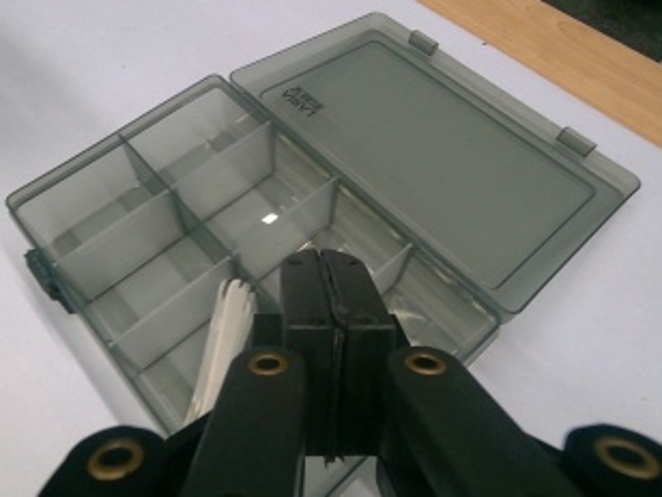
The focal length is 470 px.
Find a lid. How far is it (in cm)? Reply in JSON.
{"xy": [493, 183], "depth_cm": 26.8}
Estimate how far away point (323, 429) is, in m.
0.080
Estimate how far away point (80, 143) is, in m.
0.294
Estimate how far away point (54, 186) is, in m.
0.235
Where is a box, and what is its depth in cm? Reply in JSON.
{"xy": [360, 151], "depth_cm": 28.1}
